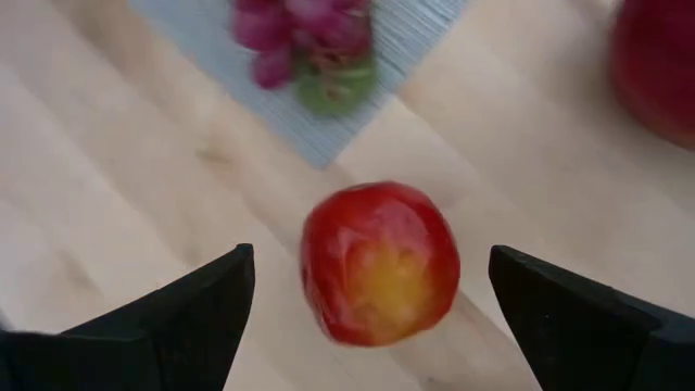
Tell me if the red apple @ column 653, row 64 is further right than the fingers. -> Yes.
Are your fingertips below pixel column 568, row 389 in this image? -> No.
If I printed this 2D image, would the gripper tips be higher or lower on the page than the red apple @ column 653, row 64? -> Lower.
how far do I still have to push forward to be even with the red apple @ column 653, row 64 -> Approximately 28 mm.
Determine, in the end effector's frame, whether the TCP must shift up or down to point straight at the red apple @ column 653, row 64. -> Up.
